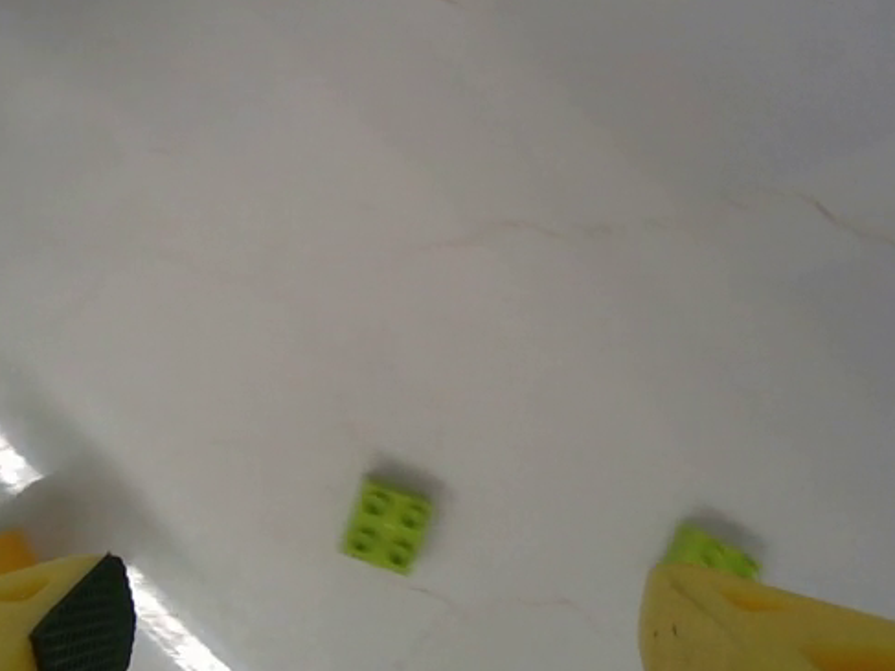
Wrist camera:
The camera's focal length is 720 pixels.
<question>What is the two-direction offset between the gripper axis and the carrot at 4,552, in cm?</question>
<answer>15.7 centimeters left, 14.5 centimeters down.</answer>
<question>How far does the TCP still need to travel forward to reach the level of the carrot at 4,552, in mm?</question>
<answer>156 millimeters.</answer>
